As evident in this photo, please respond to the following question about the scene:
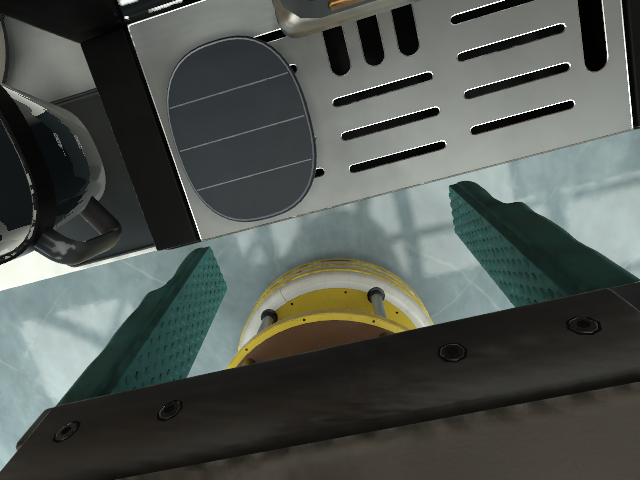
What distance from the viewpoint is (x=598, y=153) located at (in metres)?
1.151

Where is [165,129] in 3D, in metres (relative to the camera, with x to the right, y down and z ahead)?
(-0.114, -0.082, 0.296)

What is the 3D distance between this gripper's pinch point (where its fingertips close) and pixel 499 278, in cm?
7.7

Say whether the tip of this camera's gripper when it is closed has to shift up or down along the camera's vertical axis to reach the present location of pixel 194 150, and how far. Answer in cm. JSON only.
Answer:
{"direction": "up", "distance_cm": 6.5}

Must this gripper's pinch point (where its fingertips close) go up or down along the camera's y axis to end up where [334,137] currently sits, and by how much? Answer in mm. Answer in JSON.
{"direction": "up", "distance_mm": 74}

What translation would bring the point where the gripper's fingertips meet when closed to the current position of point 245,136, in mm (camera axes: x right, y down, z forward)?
(-59, -74, 100)

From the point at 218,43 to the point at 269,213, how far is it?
12.1 centimetres

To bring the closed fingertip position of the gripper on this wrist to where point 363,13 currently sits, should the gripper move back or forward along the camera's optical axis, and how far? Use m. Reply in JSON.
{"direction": "back", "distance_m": 0.055}

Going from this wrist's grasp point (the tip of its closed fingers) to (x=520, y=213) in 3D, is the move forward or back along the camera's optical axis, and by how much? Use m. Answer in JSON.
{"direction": "back", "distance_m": 0.056}

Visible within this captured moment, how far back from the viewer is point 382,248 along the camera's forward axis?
4.109 feet

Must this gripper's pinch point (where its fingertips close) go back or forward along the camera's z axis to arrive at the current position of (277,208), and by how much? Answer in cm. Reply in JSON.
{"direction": "forward", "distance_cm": 11.1}

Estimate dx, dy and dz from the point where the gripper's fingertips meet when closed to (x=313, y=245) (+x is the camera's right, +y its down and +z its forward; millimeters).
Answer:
(-26, 17, 1077)

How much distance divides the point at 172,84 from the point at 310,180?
11.7 cm

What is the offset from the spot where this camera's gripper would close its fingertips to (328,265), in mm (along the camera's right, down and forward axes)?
(19, 73, 961)

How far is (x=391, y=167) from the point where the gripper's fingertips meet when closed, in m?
0.129

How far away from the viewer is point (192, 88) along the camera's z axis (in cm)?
28.0

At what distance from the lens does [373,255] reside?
4.132 feet

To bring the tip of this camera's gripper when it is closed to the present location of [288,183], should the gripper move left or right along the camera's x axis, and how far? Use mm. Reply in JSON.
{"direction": "left", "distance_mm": 28}

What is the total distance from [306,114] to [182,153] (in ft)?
0.310

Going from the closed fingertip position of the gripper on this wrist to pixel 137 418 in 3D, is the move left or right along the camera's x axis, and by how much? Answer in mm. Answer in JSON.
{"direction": "left", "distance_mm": 38}
